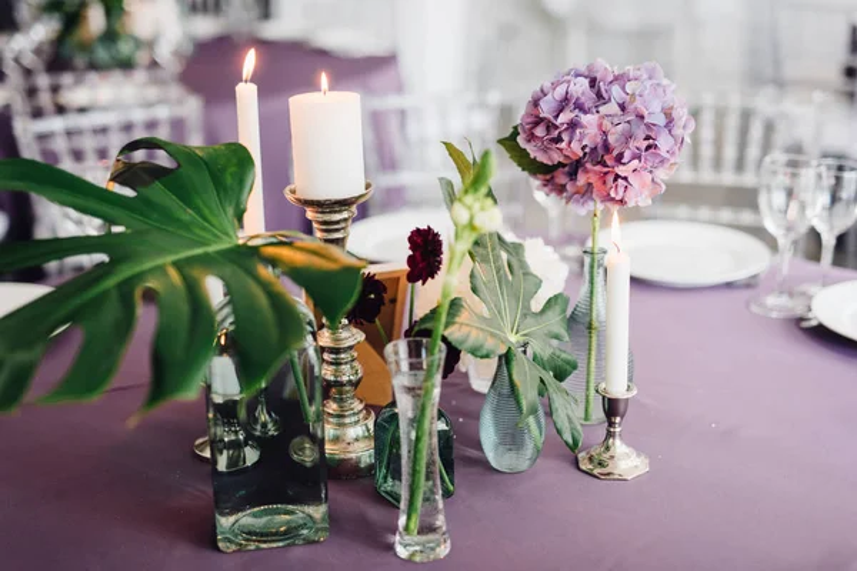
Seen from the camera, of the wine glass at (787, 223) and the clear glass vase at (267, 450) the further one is the wine glass.
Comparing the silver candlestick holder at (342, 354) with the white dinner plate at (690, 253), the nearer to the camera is the silver candlestick holder.
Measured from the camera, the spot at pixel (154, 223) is 1.4 m away.
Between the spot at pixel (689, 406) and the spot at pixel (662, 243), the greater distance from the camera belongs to the spot at pixel (662, 243).
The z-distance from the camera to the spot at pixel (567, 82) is 1.5 m.
